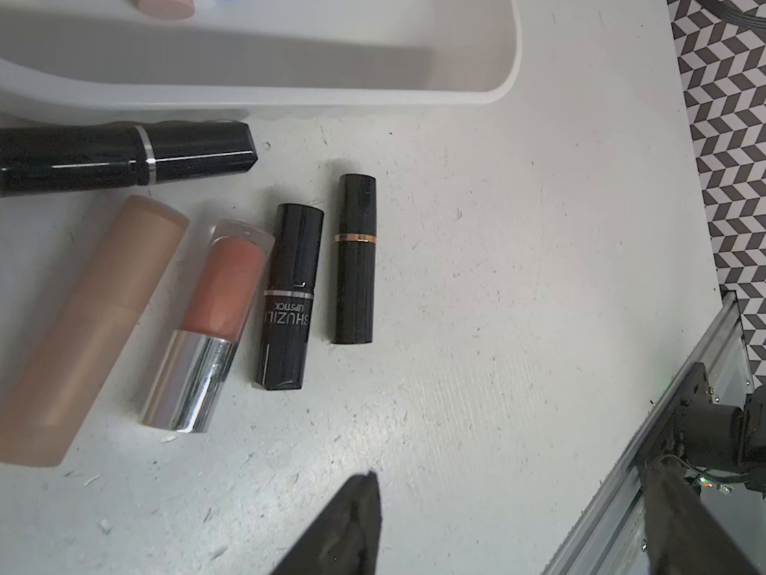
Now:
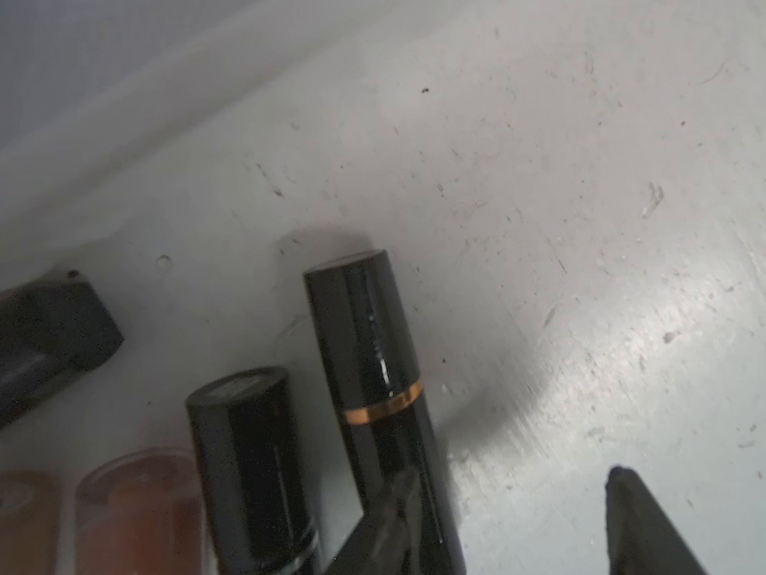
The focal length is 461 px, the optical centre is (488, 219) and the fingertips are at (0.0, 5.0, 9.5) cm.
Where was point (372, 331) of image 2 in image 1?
[368, 205]
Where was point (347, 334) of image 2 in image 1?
[358, 202]
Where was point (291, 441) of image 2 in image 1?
[318, 239]
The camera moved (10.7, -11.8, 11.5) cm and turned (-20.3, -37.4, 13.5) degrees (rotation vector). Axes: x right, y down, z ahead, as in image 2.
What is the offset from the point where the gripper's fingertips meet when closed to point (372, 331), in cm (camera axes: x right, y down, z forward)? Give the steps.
Same point in image 1: (368, 205)
Lens distortion: small
With the camera's turn undone = (368, 205) rotated by (20.3, 37.4, -13.5) degrees = (663, 16)
Shift in y = 16 - 331 = -315 px
Pixels from centre = 16 - 219 = -203 px
Depth = (focal length × move down - pixels from centre × move ahead) / shift = (461 × (-11.8) - (-203) × 11.5) / (-315) = (-5439.8 - (-2334.5)) / (-315) = -3105.3 / (-315) = 9.9 cm
Right of the camera = (x - centre x) × depth / focal length = (372 - 488) × 9.9 / 461 = -2.5 cm
Down from the camera = (y - centre y) × depth / focal length = (331 - 219) × 9.9 / 461 = 2.4 cm
Offset = (right, down, depth) - fingertips = (-2.5, 2.4, 9.9) - (0.0, 5.0, 9.5) = (-2.5, -2.6, 0.4) cm
Between the fingers? no
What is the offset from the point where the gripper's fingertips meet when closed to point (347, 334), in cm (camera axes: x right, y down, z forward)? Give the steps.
Same point in image 1: (358, 202)
Lens distortion: small
With the camera's turn undone = (358, 202) rotated by (20.3, 37.4, -13.5) degrees = (651, 17)
Shift in y = 17 - 334 = -317 px
Pixels from centre = 17 - 219 = -202 px
Depth = (focal length × move down - pixels from centre × move ahead) / shift = (461 × (-11.8) - (-202) × 11.5) / (-317) = (-5439.8 - (-2323)) / (-317) = -3116.8 / (-317) = 9.8 cm
Right of the camera ≈ -3.0 cm
Down from the camera ≈ 2.3 cm
Offset = (right, down, depth) - fingertips = (-3.0, 2.3, 9.8) - (0.0, 5.0, 9.5) = (-3.0, -2.7, 0.3) cm
Between the fingers? no
